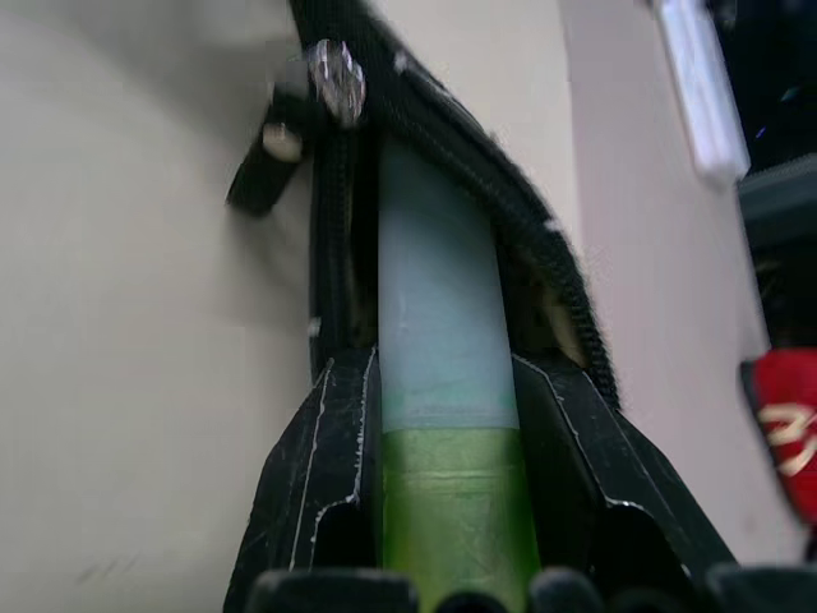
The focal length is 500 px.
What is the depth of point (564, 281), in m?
0.091
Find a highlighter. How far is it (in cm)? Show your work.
Location: (443, 294)
Edges: (381, 377), (512, 374)
Size in the image = √((512 − 381)² + (377 − 374)²) = 131 px
Real size ≈ 2.3 cm
Distance = focal length × real size / size in the image = 500 × 2.3 / 131 = 8.8 cm
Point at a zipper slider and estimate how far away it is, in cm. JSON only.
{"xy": [335, 70], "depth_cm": 9.6}
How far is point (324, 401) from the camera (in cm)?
7.6
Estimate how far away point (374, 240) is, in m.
0.107
